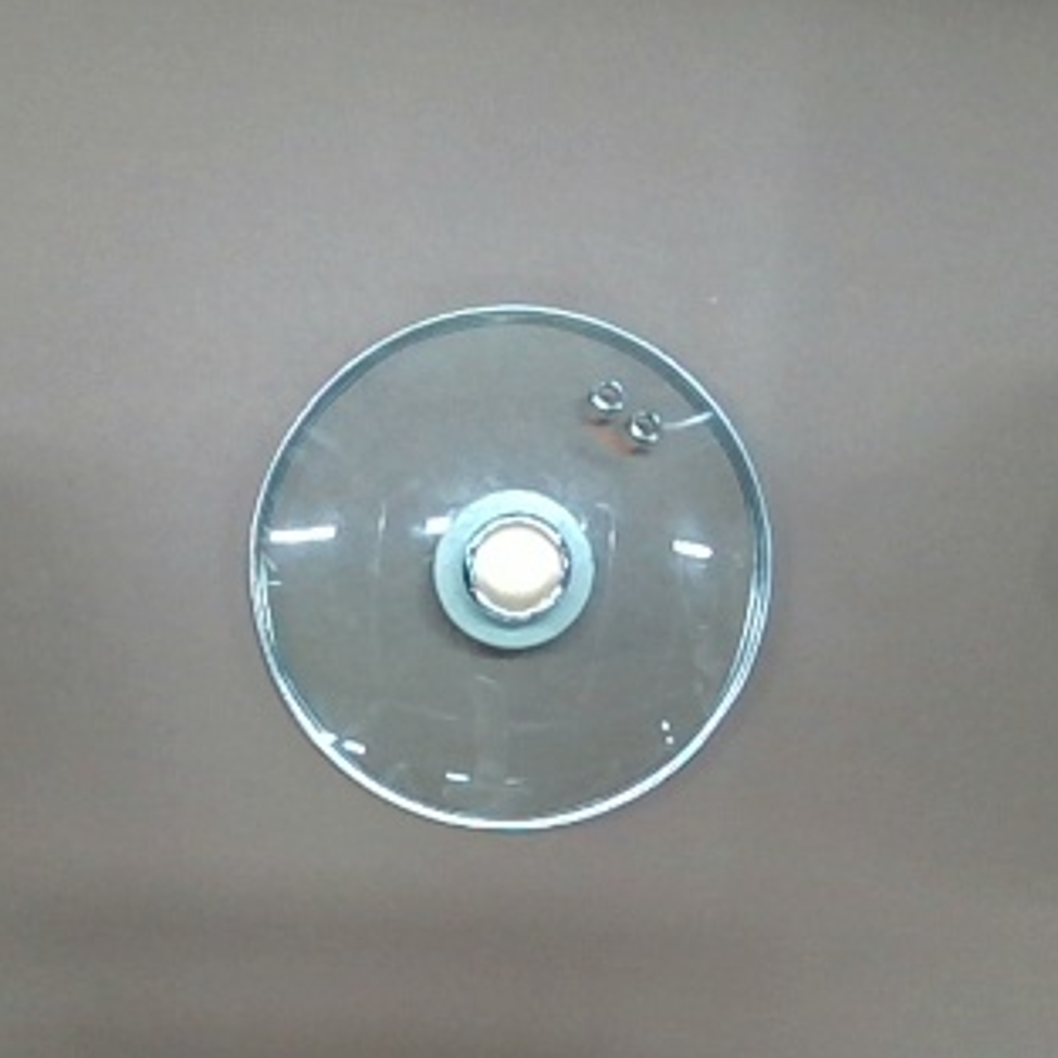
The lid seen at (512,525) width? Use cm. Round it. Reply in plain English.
To fit around the lid seen at (512,525), the fingers should spread 24 centimetres.
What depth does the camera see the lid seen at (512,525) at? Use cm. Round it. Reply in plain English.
Measured from the camera, the lid seen at (512,525) is 58 centimetres away.
